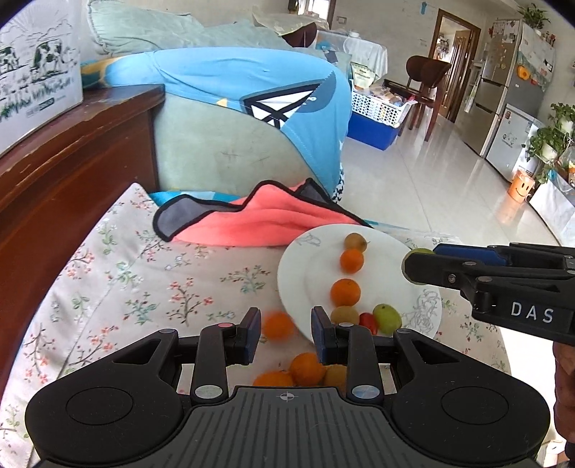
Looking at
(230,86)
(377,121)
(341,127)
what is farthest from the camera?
(377,121)

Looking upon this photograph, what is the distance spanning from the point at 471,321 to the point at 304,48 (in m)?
1.898

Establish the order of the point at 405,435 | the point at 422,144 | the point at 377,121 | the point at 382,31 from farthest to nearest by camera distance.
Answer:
the point at 382,31 > the point at 422,144 > the point at 377,121 > the point at 405,435

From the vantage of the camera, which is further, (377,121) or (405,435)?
(377,121)

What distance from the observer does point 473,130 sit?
242.0cm

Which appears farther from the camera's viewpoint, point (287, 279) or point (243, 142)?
point (243, 142)

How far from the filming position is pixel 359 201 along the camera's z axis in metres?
1.118

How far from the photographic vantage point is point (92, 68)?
1.030 ft

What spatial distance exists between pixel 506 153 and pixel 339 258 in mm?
2774

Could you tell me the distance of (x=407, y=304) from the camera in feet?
0.977

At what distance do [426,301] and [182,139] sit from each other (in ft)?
1.422

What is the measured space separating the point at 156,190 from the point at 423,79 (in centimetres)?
260.5

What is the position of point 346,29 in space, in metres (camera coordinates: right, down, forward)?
(0.932, -3.540, 3.183)

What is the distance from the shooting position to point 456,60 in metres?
3.141

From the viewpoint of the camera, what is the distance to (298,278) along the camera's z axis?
303mm

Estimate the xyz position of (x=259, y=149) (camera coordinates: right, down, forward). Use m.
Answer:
(-0.044, -0.151, 0.389)

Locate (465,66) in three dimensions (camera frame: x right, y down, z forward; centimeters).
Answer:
(294.0, -301.6, 293.3)

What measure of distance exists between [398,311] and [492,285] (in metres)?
0.183

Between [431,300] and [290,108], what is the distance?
0.315 meters

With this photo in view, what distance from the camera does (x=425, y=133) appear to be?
2.163 m

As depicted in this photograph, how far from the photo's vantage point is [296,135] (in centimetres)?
36.2

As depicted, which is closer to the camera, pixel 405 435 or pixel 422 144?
pixel 405 435

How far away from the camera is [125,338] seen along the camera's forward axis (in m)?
0.222
